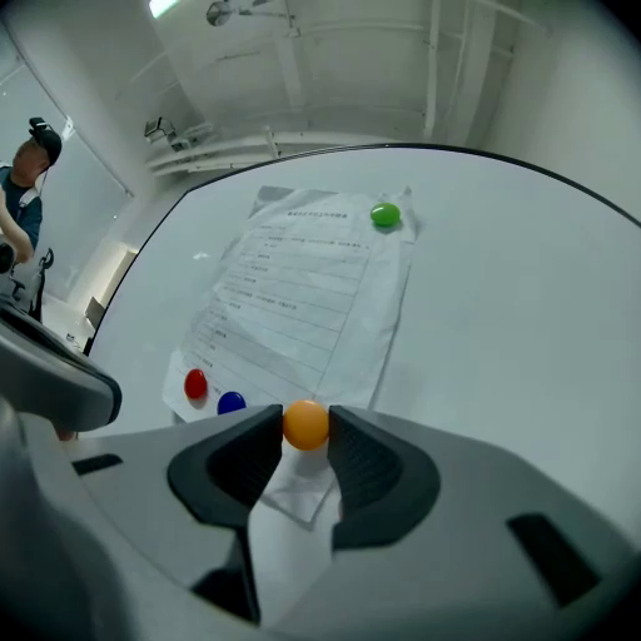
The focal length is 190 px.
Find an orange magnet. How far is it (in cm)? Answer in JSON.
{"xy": [307, 425], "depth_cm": 9.4}
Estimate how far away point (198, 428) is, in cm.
5.3
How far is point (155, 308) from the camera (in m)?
0.263
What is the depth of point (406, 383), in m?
0.111
